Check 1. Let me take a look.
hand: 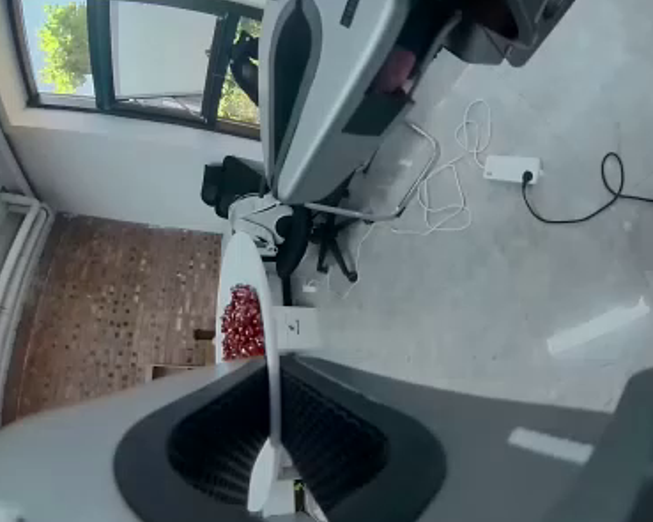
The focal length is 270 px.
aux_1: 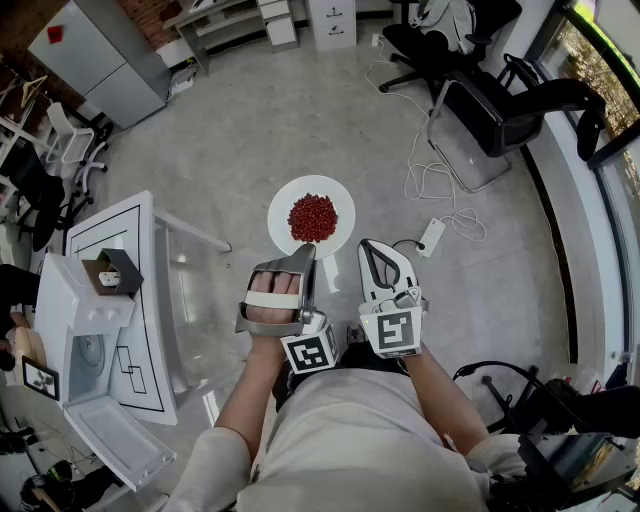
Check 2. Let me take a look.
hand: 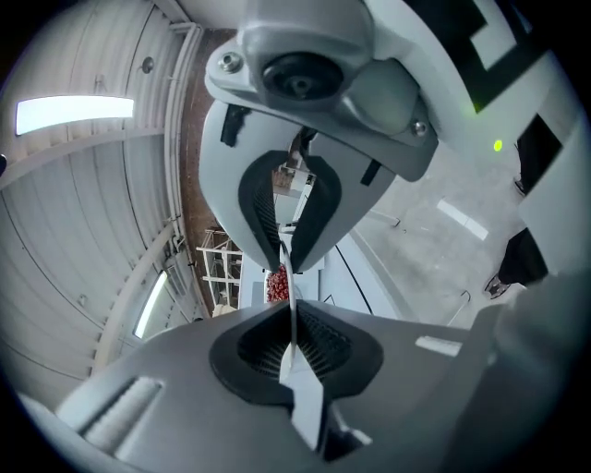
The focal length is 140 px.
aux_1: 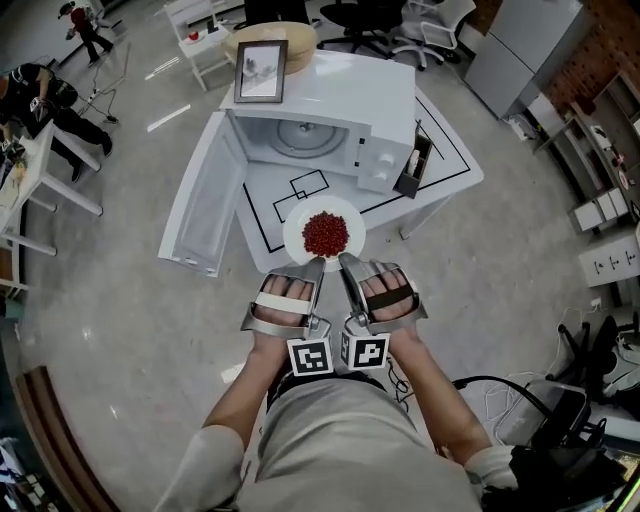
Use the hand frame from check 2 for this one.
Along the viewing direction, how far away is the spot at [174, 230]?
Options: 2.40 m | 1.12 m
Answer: 2.40 m
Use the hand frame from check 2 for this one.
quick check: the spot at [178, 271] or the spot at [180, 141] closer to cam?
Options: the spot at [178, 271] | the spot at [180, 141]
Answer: the spot at [180, 141]
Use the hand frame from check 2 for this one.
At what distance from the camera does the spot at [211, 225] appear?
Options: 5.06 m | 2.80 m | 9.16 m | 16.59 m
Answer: 2.80 m
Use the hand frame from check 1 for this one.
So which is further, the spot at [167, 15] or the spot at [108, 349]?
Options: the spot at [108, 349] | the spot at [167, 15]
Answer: the spot at [108, 349]
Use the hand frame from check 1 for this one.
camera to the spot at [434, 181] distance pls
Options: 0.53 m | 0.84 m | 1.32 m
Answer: 1.32 m
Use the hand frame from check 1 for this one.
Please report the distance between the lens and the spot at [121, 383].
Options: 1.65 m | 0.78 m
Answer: 1.65 m
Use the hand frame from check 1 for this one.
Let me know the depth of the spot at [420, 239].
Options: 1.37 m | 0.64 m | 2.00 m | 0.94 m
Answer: 1.37 m
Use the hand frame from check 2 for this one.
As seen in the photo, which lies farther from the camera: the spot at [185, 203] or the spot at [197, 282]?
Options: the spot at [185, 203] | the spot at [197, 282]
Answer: the spot at [197, 282]
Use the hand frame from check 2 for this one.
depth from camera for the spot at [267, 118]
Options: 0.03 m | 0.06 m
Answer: 0.06 m
